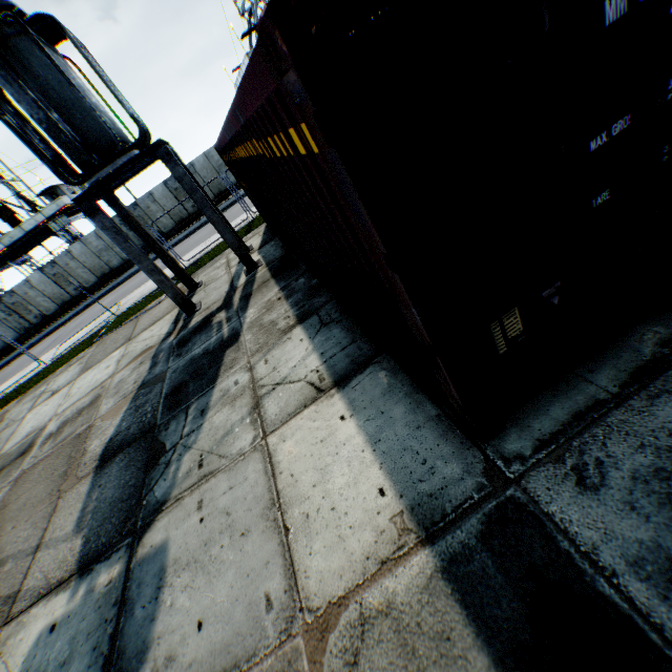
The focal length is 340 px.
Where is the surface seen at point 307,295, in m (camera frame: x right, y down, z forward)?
(-0.57, -0.79, 6.59)

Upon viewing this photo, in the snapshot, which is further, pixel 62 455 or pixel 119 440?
pixel 62 455

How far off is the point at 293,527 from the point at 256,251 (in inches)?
362

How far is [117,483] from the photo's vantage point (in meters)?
5.22

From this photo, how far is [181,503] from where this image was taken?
13.6 ft

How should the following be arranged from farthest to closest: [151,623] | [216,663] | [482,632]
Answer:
[151,623], [216,663], [482,632]

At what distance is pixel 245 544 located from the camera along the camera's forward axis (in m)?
3.28

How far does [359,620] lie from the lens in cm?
237

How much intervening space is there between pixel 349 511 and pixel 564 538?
1.60 meters

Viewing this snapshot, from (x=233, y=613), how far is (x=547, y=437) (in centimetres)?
296

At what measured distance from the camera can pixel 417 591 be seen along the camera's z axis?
2312mm

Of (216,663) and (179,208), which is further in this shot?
(179,208)

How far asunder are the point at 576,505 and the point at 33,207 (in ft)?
161

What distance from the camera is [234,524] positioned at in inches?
138

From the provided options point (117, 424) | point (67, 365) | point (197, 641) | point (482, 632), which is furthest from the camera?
point (67, 365)

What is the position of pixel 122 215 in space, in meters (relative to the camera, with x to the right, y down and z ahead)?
(-6.25, -3.52, 9.83)

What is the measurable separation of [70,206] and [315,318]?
3602 centimetres

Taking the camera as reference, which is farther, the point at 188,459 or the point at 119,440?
the point at 119,440

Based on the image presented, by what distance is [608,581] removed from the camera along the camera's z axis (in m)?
1.90

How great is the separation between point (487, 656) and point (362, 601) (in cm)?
85

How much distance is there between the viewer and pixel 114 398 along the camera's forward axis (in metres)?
7.88

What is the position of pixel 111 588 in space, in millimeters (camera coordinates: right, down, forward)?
(-2494, 2810, 3738)

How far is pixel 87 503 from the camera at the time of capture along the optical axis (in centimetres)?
523
